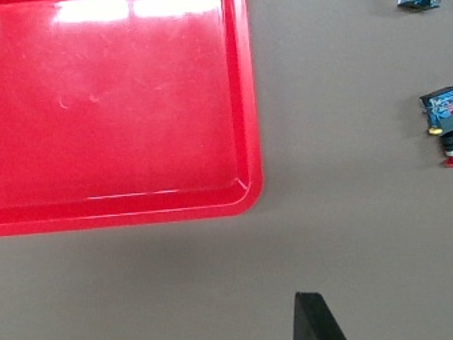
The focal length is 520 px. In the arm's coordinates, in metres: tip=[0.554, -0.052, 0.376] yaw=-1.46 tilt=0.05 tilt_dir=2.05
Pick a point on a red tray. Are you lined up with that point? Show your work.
Red tray: pixel (89, 90)
Going straight down, the gripper lands at: (185, 127)
Gap right in the picture ≈ -0.100 m
Gap up in the picture ≈ 0.041 m
Picture right, in the arm's axes = (cos(yaw), sin(yaw)) = (cos(-1.46), sin(-1.46)) = (0.111, -0.994)
Picture up, in the arm's axes = (-sin(yaw), cos(yaw)) = (0.994, 0.111)
Move = gap right × picture right + gap up × picture up = -0.100 × (0.111, -0.994) + 0.041 × (0.994, 0.111) = (0.030, 0.104) m
New position = tip + move = (0.554, -0.052) + (0.030, 0.104) = (0.584, 0.052) m
Distance to move = √(0.030² + 0.104²) = 0.108 m
Lined up (within 0.02 m)? 0.108 ≥ 0.02, so no
